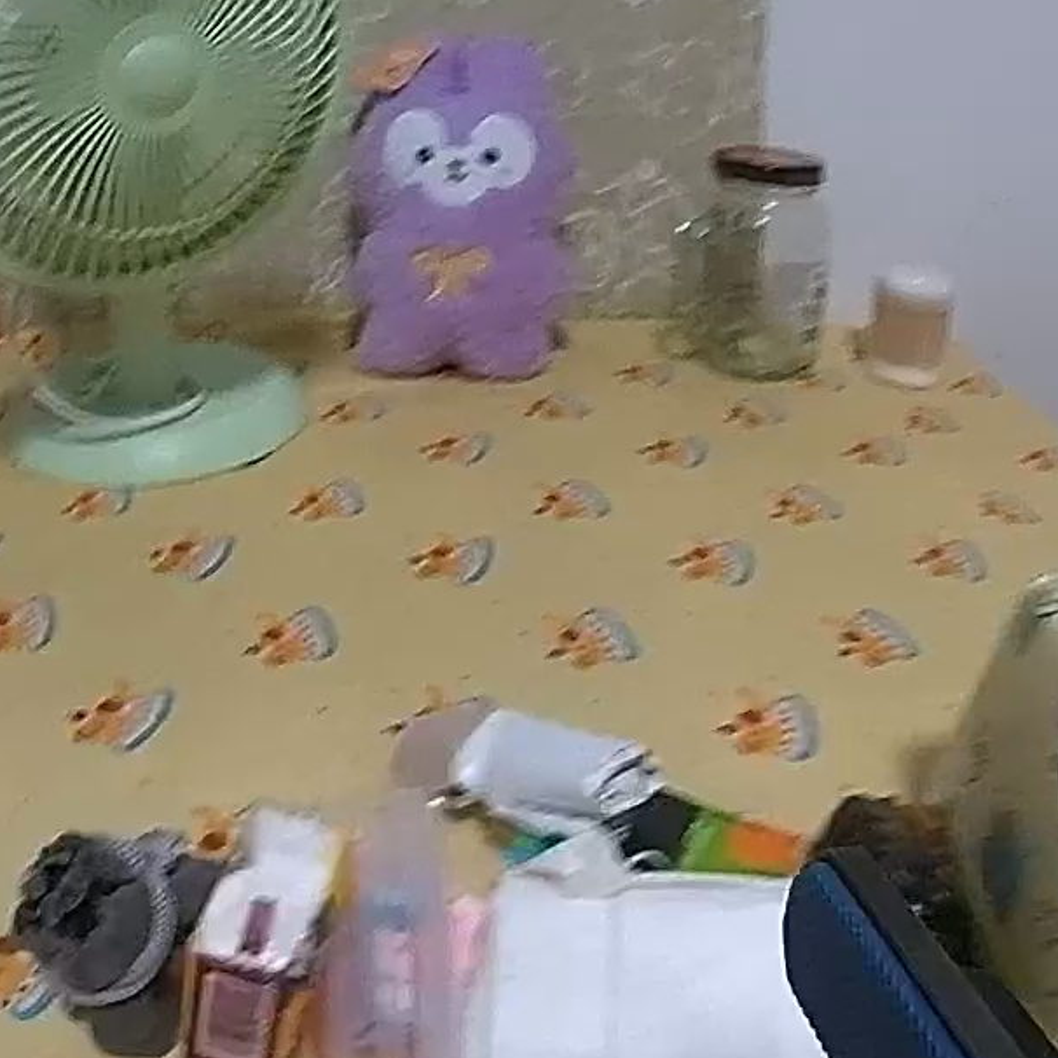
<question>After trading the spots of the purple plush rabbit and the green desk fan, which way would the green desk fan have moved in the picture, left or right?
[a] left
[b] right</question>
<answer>b</answer>
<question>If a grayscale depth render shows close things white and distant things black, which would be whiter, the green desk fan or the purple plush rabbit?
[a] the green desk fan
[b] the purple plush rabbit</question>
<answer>a</answer>
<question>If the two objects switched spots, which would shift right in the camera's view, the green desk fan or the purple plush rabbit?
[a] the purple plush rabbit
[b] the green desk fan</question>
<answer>b</answer>
